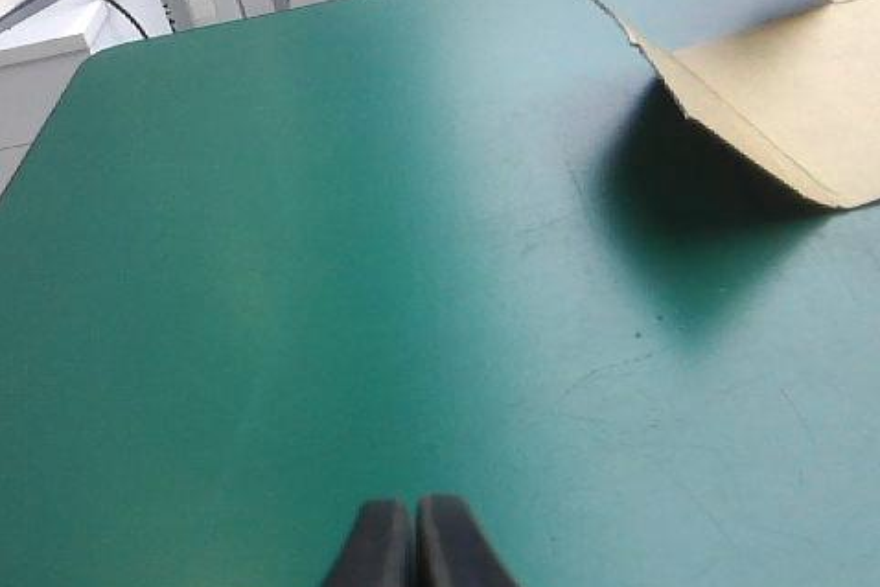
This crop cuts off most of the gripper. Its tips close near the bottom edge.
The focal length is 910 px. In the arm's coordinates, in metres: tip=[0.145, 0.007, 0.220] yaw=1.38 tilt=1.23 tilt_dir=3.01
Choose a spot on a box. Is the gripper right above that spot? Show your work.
Box: pixel (853, 80)
Where the gripper would land: below the picture
Offset right in the picture ≈ 0.211 m
Offset up in the picture ≈ 0.365 m
Picture right, in the arm's axes = (cos(yaw), sin(yaw)) = (cos(1.38), sin(1.38)) = (0.190, 0.982)
Picture up, in the arm's axes = (-sin(yaw), cos(yaw)) = (-0.982, 0.190)
Move = offset right · picture right + offset up · picture up = 0.211 · (0.190, 0.982) + 0.365 · (-0.982, 0.190) = (-0.318, 0.277) m
Goal = tip + move = (0.145, 0.007) + (-0.318, 0.277) = (-0.173, 0.284) m
Distance to move = √((-0.318)² + 0.277²) = 0.422 m
Lined up (within 0.02 m)? 0.422 ≥ 0.02, so no
